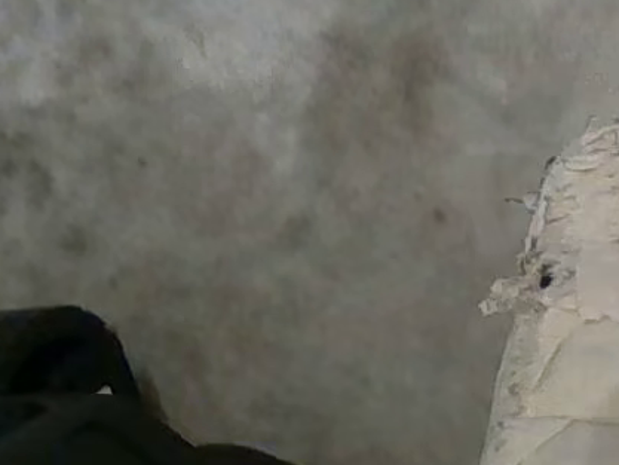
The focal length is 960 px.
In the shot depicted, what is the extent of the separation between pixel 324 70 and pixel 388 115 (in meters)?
0.043

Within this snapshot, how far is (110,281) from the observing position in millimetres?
616

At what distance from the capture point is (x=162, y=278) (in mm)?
606

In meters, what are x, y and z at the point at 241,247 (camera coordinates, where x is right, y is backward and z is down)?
(-0.036, -0.586, 0.009)

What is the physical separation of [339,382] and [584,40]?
0.246 meters

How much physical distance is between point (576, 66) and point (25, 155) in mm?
324

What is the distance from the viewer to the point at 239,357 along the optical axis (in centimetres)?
60.1

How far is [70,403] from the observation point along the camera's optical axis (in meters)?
0.423

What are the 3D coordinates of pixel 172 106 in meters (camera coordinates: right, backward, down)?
(-0.073, -0.581, -0.072)

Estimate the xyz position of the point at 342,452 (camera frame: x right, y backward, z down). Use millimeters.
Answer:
(22, -594, 133)

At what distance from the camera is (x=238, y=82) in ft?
1.856

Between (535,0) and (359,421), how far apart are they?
267mm

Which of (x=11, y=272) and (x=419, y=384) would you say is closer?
(x=419, y=384)

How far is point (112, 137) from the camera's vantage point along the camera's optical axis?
59.6 cm

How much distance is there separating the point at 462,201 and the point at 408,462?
164 millimetres

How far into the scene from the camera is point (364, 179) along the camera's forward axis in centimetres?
55.4

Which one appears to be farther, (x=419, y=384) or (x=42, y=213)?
(x=42, y=213)

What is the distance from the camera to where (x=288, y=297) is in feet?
1.915

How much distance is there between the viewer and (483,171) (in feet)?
1.744

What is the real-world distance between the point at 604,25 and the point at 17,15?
0.332m
